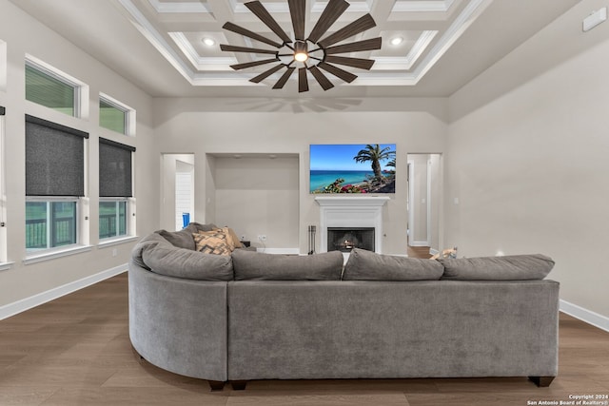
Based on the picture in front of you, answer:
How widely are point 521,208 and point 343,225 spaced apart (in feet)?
9.55

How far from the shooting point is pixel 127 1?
3.24 m

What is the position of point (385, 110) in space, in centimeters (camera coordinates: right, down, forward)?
(158, -179, 591)

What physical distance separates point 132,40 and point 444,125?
537 centimetres

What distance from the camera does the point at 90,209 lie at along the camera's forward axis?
14.1 ft

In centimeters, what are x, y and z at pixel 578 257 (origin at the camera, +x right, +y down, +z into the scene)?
(283, 56, 314)

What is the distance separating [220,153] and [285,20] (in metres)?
3.01

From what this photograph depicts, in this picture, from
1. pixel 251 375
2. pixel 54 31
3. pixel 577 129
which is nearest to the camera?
pixel 251 375

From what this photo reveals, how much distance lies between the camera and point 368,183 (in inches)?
238

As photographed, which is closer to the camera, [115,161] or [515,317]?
[515,317]

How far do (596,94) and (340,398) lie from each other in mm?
3593

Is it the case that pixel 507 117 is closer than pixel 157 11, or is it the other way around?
pixel 157 11

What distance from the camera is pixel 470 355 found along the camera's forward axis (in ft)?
6.08

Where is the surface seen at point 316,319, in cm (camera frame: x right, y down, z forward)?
(7, 70, 183)

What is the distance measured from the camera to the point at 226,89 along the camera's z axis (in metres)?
5.50

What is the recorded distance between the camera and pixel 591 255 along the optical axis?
3000 mm

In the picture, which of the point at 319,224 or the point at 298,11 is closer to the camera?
the point at 298,11

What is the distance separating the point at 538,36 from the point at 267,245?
5.46 meters

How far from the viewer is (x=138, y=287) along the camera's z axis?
6.82 ft

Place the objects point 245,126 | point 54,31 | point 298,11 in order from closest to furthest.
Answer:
point 298,11, point 54,31, point 245,126

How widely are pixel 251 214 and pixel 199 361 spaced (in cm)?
481

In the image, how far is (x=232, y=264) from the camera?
6.15 ft

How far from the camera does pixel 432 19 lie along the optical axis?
11.7 ft
